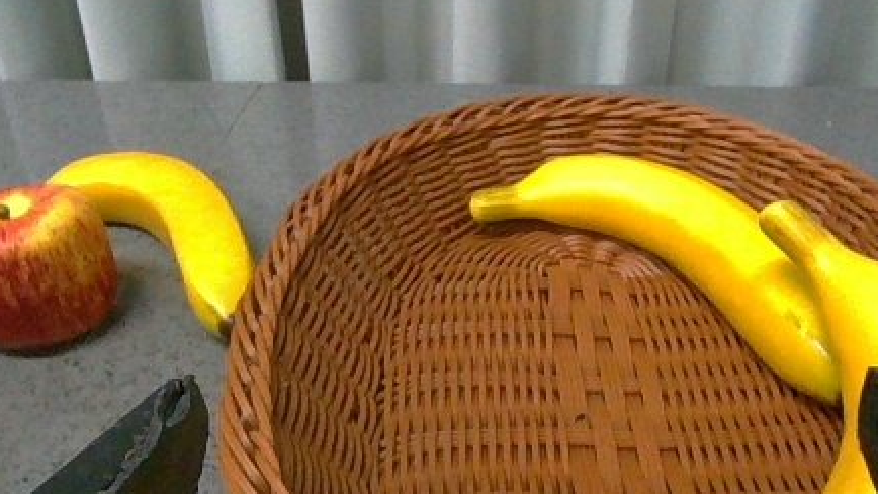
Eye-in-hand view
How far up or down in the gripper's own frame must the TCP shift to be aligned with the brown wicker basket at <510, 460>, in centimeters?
Move the gripper 14.4 centimeters down.
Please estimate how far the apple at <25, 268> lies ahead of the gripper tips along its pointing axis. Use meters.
About 0.189 meters along the axis.
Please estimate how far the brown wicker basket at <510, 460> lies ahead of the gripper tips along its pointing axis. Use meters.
About 0.123 meters along the axis.
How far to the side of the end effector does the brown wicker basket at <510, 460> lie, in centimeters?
Around 1.5 centimeters to the right.
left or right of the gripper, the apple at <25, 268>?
Left, no doubt.
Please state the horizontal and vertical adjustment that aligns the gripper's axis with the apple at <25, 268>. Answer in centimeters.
Move the gripper 17.5 centimeters to the left and 11.0 centimeters down.
